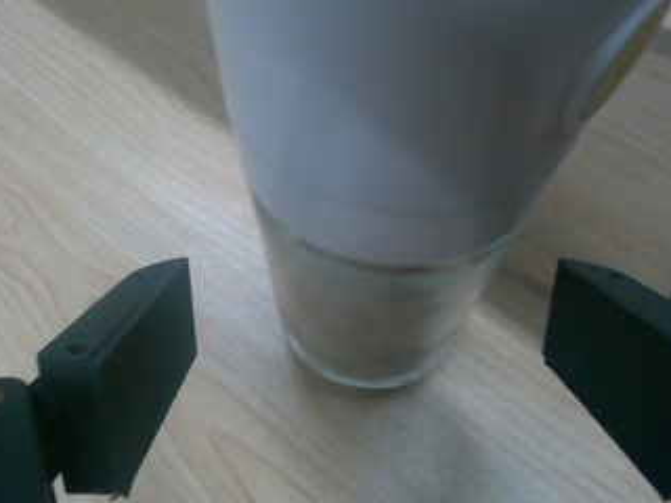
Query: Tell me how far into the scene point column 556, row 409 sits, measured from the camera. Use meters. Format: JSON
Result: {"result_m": 0.109}
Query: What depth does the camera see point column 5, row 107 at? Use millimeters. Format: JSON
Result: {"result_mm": 169}
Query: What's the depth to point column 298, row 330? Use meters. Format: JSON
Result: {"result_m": 0.098}
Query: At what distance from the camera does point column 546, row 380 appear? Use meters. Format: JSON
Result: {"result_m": 0.113}
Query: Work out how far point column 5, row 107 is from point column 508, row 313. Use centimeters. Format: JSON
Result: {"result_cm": 19.1}
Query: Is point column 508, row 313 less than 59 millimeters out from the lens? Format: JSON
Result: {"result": false}
